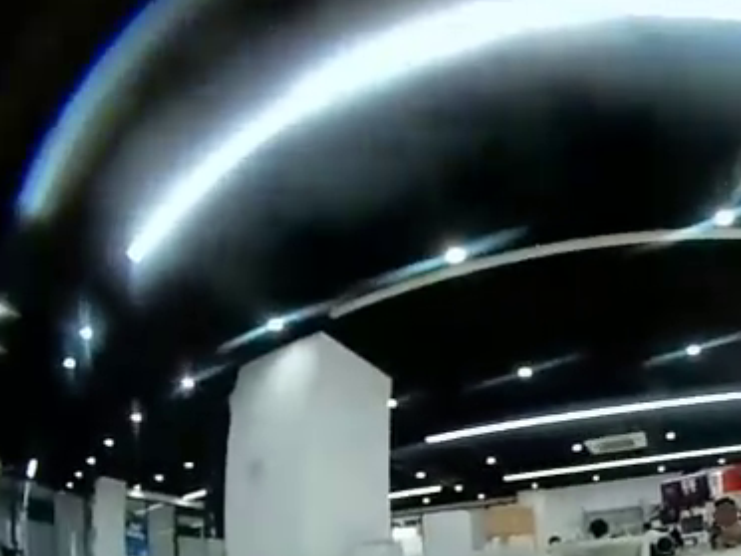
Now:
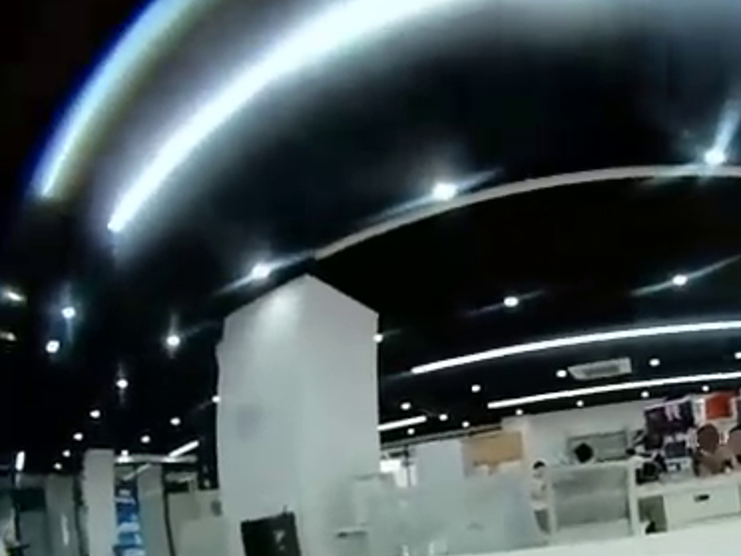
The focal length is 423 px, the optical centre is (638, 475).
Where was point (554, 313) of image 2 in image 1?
[569, 385]
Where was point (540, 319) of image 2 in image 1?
[556, 391]
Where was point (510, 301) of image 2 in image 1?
[525, 372]
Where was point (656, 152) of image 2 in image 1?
[667, 215]
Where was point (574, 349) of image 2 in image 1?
[590, 422]
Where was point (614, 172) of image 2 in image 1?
[627, 237]
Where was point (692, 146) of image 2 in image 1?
[702, 208]
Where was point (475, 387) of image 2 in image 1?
[490, 460]
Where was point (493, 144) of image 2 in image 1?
[503, 206]
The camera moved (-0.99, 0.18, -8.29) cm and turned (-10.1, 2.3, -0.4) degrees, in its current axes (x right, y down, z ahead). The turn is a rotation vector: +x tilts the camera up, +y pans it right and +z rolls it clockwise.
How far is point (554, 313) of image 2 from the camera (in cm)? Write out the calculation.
Same point in image 1: (569, 385)
Lens distortion: too large to triangulate
Estimated depth ~ 455.7 cm
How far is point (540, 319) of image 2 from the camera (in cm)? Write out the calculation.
Same point in image 1: (556, 391)
Lens distortion: too large to triangulate
Estimated depth ~ 465.2 cm
